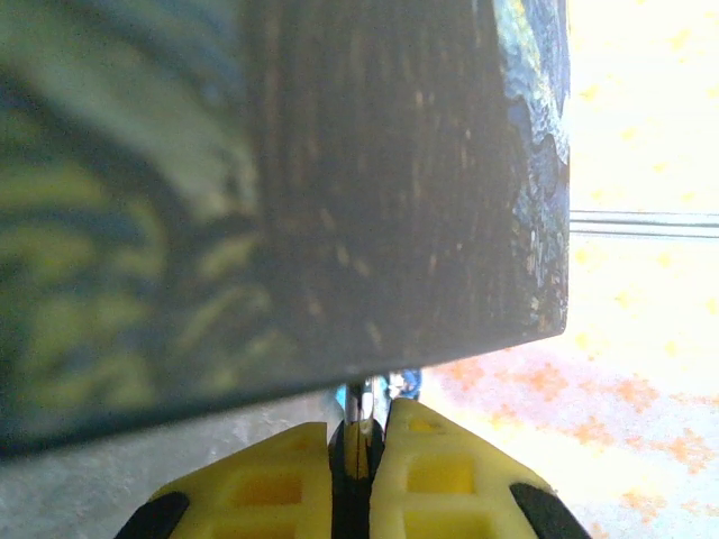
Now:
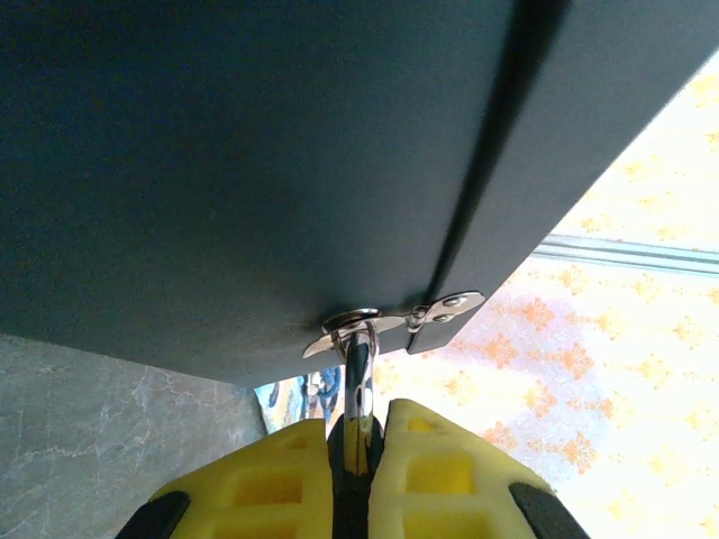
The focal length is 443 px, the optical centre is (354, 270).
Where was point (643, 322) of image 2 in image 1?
out of view
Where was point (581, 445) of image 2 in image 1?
[691, 443]
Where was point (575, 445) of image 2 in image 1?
[684, 442]
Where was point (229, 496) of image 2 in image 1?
on the gripper
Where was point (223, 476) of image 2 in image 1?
on the gripper
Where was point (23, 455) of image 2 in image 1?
hidden
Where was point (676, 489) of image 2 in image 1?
out of view
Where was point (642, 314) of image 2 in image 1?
out of view
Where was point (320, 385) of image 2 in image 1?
[402, 386]
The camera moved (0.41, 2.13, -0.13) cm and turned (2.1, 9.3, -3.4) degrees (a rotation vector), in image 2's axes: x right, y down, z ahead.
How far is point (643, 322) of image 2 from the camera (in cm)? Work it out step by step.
In image 1: out of view, so can't triangulate
Depth: about 73.9 cm
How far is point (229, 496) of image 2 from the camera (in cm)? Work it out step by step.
In image 1: it moves with the camera, so can't triangulate
Depth: about 6.1 cm
